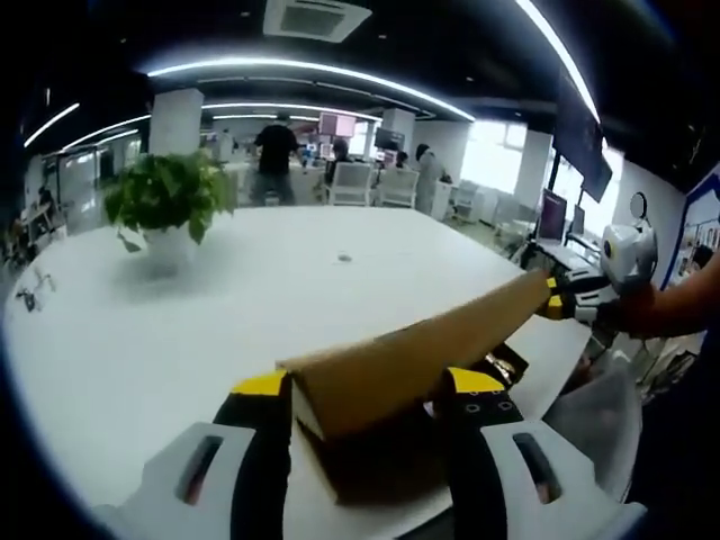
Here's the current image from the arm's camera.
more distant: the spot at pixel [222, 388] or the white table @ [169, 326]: The white table @ [169, 326].
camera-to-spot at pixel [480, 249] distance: 97.4cm.
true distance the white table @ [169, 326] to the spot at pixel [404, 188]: 340.5cm.
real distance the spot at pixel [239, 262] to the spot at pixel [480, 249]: 93.9cm.
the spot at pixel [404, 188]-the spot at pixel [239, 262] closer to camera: The spot at pixel [239, 262].
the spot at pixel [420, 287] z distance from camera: 59.6cm.
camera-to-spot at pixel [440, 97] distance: 405.5cm.
